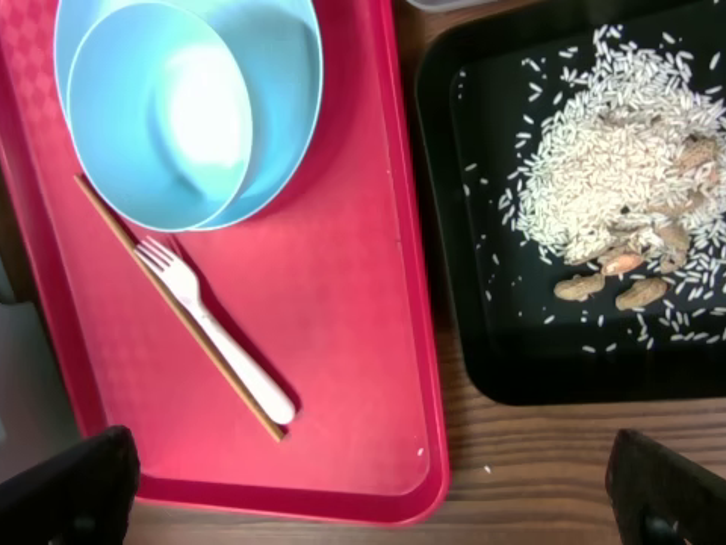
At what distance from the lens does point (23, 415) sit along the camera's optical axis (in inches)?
15.31

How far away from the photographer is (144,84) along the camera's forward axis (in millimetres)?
305

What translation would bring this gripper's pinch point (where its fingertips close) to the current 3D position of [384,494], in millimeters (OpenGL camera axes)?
(14, -118, -243)

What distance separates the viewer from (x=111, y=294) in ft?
1.226

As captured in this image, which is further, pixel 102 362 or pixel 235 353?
pixel 102 362

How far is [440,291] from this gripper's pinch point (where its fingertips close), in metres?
0.200

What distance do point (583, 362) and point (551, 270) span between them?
0.056m

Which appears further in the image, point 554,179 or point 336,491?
point 336,491

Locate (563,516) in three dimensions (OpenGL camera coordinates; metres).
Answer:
(0.125, -0.152, -0.302)

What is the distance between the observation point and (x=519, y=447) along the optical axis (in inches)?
11.81

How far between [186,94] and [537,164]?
8.50 inches

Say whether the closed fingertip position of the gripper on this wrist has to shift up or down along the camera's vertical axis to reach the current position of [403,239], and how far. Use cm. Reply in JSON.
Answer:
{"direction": "up", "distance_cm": 5.4}

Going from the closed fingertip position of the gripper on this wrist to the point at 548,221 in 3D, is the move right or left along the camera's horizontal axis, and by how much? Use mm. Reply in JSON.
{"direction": "right", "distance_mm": 97}

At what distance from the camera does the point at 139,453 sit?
40.4cm

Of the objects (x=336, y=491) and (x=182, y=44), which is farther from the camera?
(x=336, y=491)

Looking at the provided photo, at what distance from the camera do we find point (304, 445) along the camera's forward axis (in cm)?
34.9

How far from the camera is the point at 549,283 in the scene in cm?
26.9

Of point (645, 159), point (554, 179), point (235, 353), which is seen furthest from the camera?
point (235, 353)

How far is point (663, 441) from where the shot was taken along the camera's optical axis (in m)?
0.272

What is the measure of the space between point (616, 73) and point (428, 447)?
240 mm

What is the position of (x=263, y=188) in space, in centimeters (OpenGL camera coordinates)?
(-5.7, 4.9, -28.6)

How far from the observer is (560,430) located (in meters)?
0.289

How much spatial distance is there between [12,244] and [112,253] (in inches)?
3.92

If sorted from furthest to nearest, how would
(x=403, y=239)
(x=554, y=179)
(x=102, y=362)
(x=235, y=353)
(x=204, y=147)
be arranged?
(x=102, y=362)
(x=235, y=353)
(x=204, y=147)
(x=403, y=239)
(x=554, y=179)

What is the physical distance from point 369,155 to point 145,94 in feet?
0.490

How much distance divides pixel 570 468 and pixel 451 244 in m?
0.159

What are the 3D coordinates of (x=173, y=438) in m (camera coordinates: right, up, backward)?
(-0.149, -0.130, -0.388)
